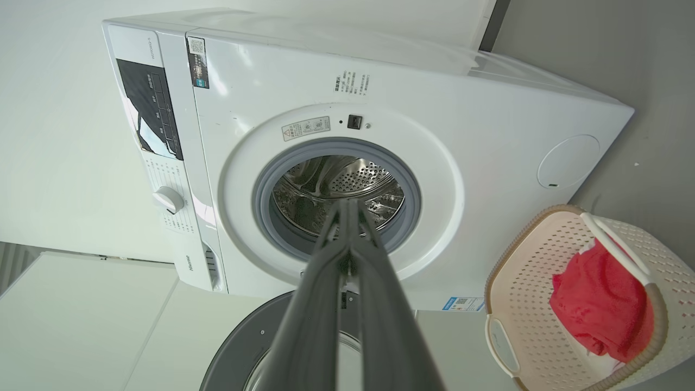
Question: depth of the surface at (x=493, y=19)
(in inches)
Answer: About 32.9 in

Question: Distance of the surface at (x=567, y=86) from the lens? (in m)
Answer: About 0.468 m

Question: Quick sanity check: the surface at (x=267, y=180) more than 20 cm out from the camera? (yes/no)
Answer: Yes

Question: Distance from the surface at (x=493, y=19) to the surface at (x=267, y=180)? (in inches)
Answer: About 34.9 in

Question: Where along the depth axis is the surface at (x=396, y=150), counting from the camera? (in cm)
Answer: About 47.4 cm

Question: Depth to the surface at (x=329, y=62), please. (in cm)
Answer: About 37.0 cm

